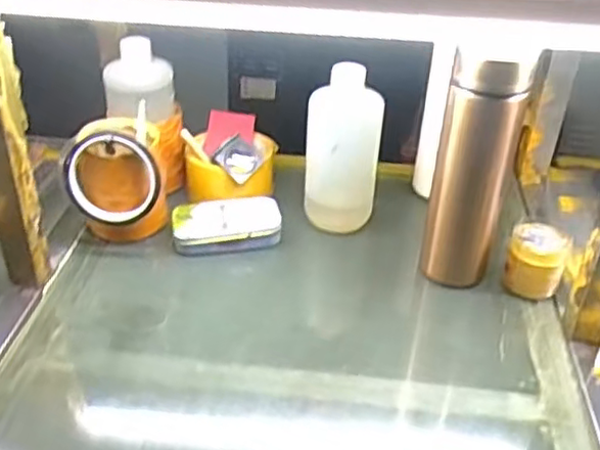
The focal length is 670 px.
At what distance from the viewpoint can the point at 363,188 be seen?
69.1cm

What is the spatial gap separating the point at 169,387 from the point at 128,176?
0.224 metres

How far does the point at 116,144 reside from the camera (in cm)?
63.2

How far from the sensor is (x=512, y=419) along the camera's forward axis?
53.0 centimetres

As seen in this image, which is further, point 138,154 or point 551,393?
point 138,154

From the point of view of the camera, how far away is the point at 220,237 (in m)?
0.686

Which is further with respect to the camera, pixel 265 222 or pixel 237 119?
pixel 237 119

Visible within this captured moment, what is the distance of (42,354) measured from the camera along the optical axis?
1.854 feet

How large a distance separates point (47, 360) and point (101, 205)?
178mm

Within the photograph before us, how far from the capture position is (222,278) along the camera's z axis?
672mm

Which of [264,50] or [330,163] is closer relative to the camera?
[330,163]

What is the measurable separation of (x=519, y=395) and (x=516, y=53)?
0.271 m

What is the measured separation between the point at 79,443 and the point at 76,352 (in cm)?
10.9

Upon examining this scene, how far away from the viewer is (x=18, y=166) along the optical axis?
0.553 m

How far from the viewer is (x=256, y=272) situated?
2.210 feet

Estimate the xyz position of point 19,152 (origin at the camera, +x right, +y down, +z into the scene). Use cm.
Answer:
(-23.2, -6.0, 54.9)

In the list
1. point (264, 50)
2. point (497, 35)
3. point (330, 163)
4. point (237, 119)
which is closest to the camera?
point (497, 35)

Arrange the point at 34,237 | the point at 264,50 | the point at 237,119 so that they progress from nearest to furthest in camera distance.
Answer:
the point at 34,237
the point at 237,119
the point at 264,50

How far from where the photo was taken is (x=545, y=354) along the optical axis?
58.9 cm

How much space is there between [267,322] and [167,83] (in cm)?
29.4

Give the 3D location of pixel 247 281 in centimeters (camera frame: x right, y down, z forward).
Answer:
(-5.2, 5.6, 66.3)

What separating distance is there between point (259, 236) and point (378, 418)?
0.792ft

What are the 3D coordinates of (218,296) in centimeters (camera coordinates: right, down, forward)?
(-7.9, 6.8, 64.7)
